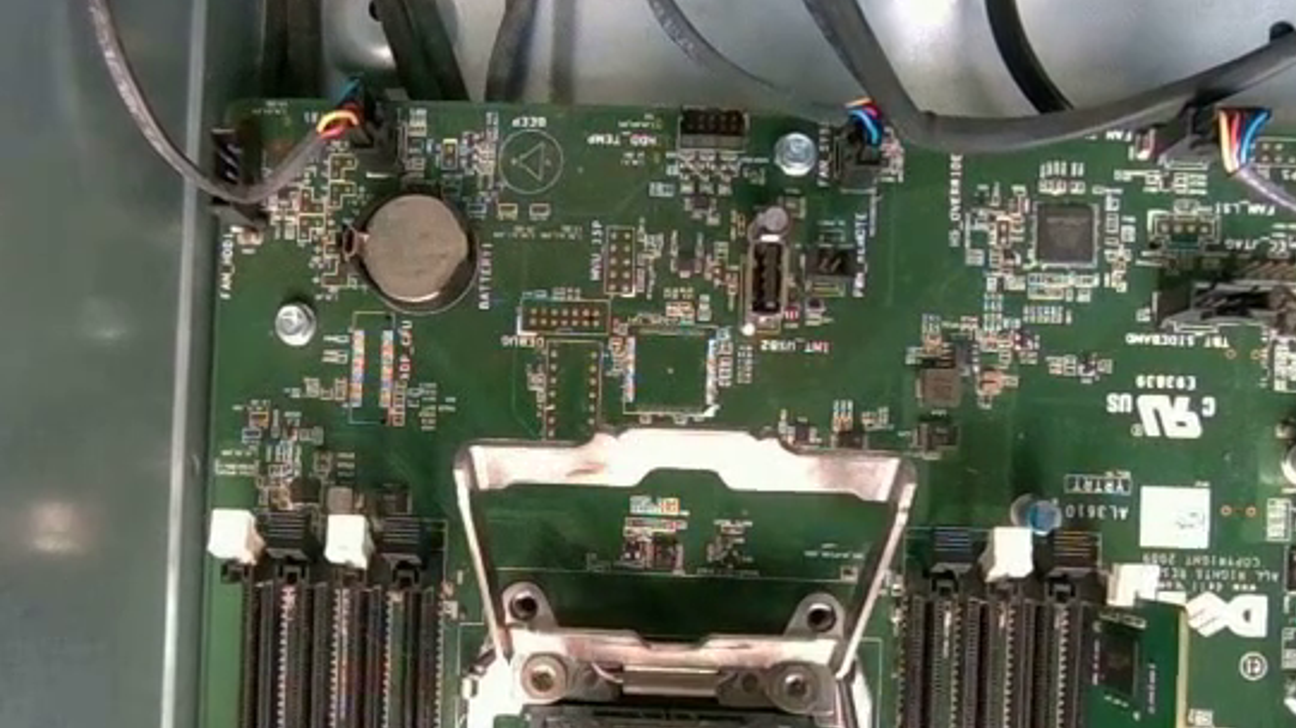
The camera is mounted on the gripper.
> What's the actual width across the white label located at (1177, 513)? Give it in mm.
13
